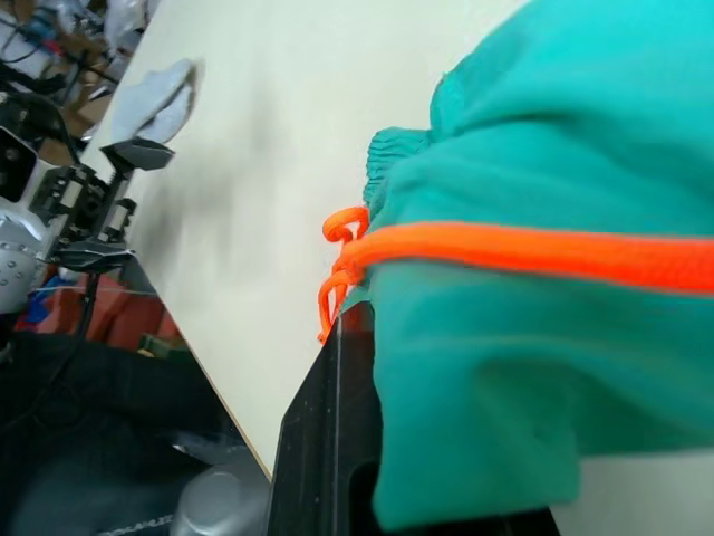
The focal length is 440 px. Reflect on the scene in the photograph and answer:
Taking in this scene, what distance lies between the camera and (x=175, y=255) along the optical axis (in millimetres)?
377

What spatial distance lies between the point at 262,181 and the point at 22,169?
0.550 feet

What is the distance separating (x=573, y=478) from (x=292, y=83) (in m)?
0.342

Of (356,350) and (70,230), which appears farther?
(70,230)

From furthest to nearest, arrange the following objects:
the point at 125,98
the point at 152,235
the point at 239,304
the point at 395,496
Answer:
the point at 125,98 > the point at 152,235 > the point at 239,304 > the point at 395,496

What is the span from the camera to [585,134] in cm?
6.9

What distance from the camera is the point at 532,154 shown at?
0.069 metres

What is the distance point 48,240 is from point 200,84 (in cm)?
24.3

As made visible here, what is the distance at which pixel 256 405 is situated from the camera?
26.6cm

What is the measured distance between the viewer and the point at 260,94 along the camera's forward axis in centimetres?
37.4

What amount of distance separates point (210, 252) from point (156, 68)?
37.2cm

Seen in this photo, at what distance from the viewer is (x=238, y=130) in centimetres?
37.9

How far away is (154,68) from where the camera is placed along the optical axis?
0.584 m

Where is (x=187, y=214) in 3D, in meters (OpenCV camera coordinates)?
(-0.150, -0.043, 0.385)

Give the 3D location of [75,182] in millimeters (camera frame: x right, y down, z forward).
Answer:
(-213, -61, 326)

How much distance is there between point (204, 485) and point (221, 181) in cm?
28.5

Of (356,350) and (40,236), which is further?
(40,236)

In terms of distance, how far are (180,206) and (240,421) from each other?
8.55 inches

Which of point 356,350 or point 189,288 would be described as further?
point 189,288

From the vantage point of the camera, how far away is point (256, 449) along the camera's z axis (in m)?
0.258

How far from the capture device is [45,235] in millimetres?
312

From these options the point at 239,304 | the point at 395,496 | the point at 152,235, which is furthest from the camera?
the point at 152,235

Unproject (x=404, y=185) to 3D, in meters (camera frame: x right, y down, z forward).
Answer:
(0.008, -0.014, 0.081)
